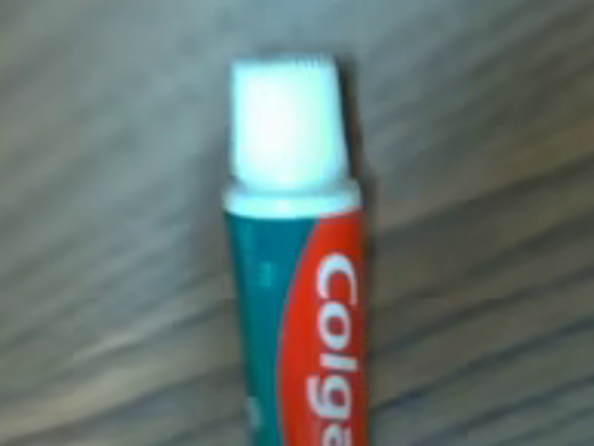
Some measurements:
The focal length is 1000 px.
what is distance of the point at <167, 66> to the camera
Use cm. Roughly 16.9 centimeters.
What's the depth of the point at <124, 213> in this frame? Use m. Roughly 0.175 meters.
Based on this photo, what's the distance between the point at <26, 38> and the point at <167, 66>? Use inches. Roughly 1.0 inches.
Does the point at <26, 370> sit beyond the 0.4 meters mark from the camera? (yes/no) No.
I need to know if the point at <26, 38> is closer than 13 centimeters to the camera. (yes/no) No.
